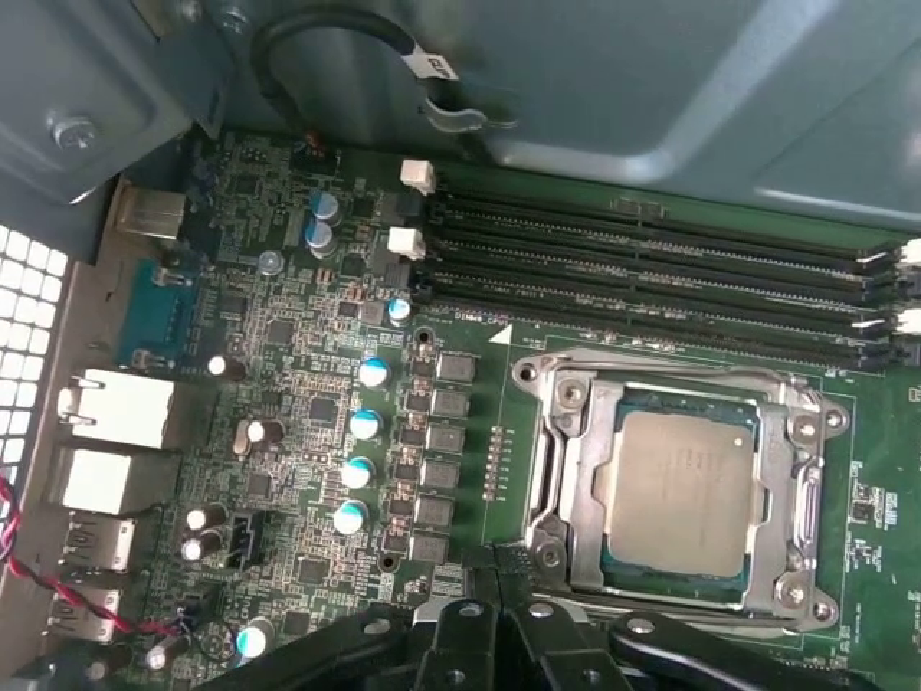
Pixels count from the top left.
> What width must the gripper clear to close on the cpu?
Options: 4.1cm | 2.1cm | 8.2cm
4.1cm
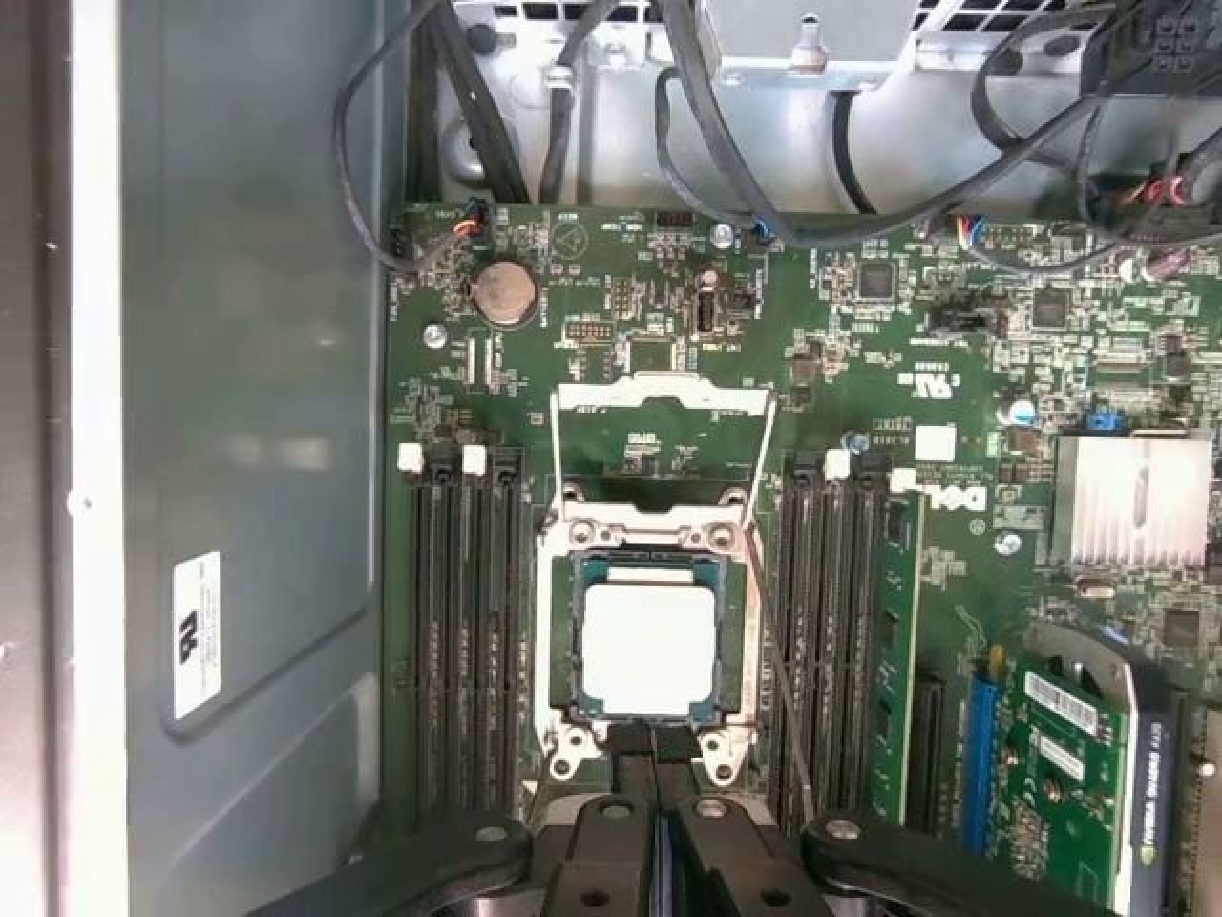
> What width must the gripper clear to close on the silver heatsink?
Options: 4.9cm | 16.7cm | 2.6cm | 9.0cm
4.9cm
